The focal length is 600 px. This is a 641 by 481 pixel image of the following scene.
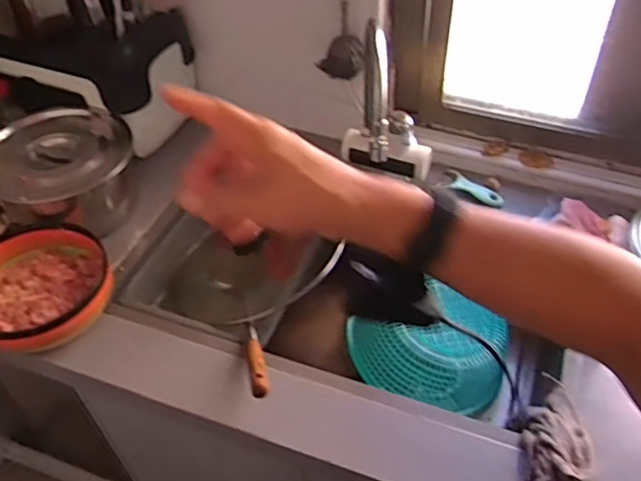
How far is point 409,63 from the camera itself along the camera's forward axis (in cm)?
107.2

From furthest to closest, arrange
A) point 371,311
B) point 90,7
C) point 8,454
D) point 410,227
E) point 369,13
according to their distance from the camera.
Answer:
point 8,454 → point 90,7 → point 369,13 → point 371,311 → point 410,227

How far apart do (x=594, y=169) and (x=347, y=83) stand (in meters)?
0.465

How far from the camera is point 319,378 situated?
82.3 centimetres

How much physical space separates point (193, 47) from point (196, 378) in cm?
63.5

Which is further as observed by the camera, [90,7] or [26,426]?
[26,426]

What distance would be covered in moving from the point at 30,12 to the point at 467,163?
79.5 cm

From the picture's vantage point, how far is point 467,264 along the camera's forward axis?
39.9cm

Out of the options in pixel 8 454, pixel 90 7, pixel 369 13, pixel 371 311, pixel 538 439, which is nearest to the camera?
pixel 371 311

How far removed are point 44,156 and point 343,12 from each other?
0.521 m

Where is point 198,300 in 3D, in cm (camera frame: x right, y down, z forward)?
(-21.1, 10.5, 107.0)

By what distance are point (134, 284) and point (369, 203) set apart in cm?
70.7

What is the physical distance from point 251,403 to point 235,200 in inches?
17.66

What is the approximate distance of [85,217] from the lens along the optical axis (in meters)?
1.002

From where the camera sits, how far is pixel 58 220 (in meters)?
0.943

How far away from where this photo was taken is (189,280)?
3.591 feet

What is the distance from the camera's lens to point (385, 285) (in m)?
0.421

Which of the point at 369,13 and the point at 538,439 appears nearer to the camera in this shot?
the point at 538,439

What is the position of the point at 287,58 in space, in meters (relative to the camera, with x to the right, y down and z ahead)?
(-0.057, -0.324, 1.070)

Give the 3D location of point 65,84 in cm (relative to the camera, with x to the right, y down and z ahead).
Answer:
(-41.7, -25.7, 102.2)

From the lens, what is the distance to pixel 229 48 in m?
1.117

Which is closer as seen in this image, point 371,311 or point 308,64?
point 371,311

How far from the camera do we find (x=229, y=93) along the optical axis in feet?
3.876
